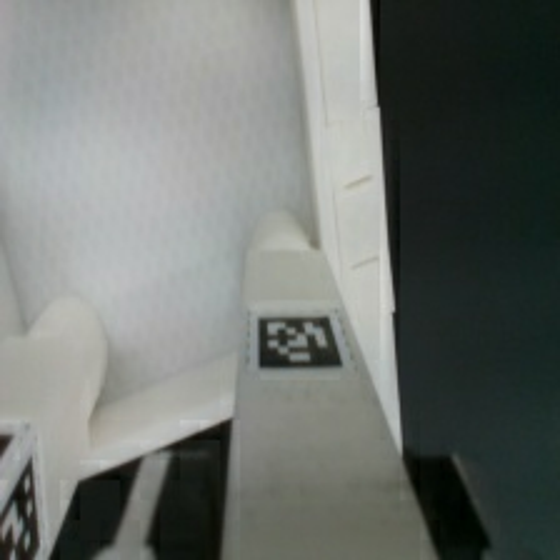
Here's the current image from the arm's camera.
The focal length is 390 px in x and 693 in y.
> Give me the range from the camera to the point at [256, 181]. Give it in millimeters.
184 mm
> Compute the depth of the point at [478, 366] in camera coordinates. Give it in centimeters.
21.5 cm
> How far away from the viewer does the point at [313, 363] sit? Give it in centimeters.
8.3 cm
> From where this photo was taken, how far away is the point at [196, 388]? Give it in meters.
0.185 m
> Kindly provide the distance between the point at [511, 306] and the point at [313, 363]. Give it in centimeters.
17.1 cm
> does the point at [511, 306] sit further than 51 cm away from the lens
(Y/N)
N
